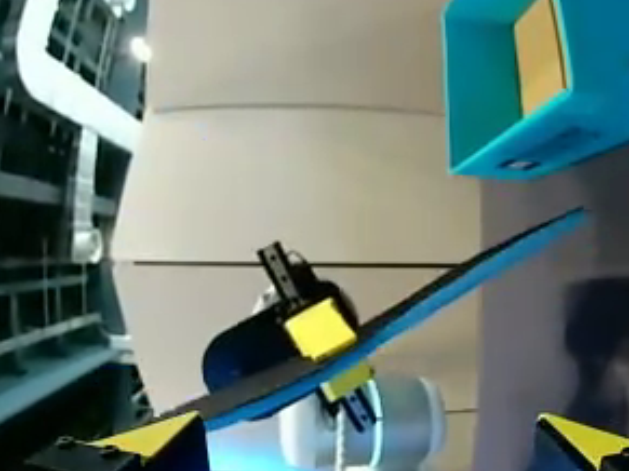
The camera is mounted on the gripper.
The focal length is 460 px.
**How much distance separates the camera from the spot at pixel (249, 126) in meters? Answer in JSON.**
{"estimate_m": 1.89}

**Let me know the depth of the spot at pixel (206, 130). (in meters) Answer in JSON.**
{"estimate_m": 1.87}

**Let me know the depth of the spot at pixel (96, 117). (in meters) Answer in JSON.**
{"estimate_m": 5.29}

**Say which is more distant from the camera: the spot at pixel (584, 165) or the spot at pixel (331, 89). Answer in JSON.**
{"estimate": "spot at pixel (331, 89)"}

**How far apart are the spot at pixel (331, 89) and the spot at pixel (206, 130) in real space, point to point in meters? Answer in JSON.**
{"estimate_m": 0.56}

